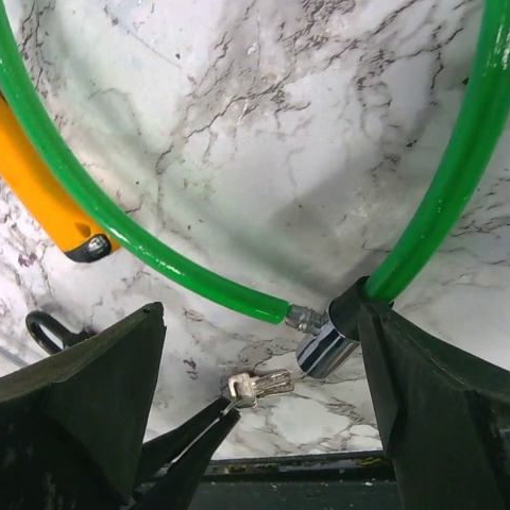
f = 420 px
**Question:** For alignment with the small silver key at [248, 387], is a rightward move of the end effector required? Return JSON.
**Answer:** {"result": false}

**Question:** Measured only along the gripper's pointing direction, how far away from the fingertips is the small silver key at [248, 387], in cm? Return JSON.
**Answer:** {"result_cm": 2}

